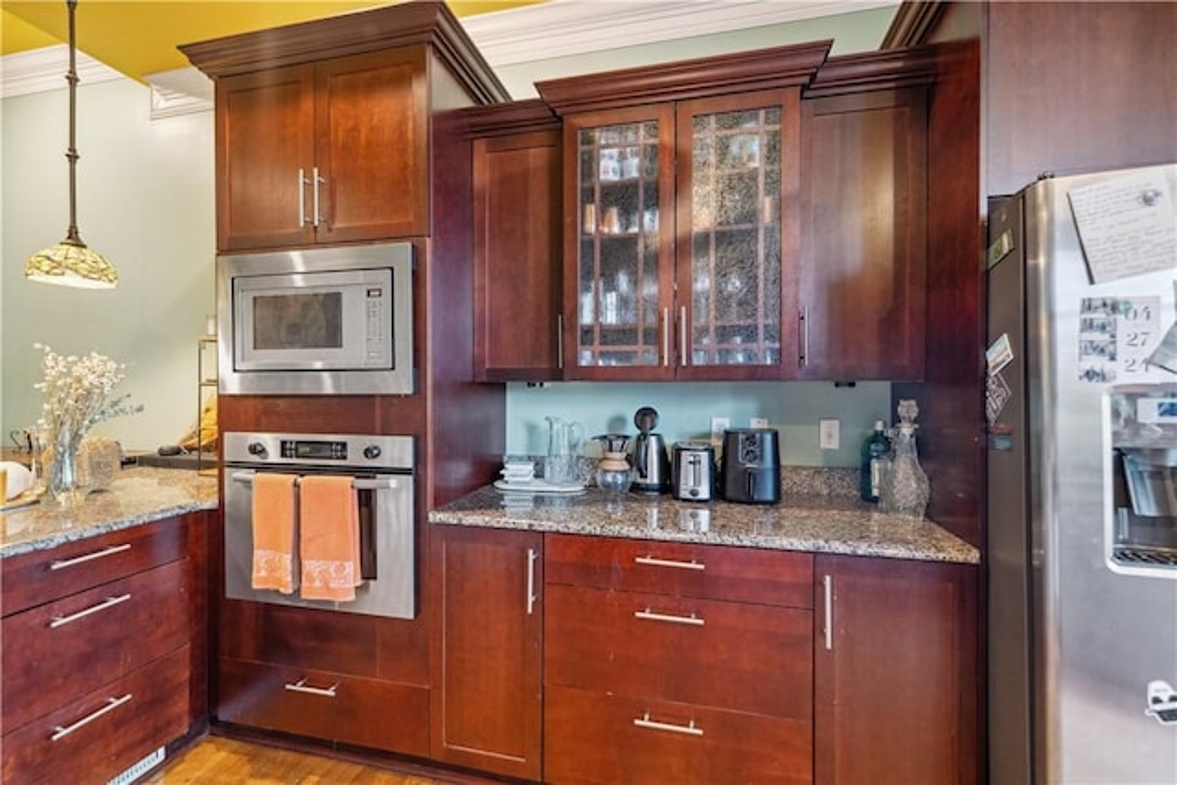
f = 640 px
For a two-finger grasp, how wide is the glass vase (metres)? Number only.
0.12
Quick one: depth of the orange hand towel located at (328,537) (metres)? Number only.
2.26
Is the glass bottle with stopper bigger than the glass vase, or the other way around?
glass bottle with stopper
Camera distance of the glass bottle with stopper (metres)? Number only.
2.22
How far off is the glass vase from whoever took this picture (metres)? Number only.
2.36
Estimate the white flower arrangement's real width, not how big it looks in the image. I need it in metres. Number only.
0.40
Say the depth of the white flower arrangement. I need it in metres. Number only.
2.34
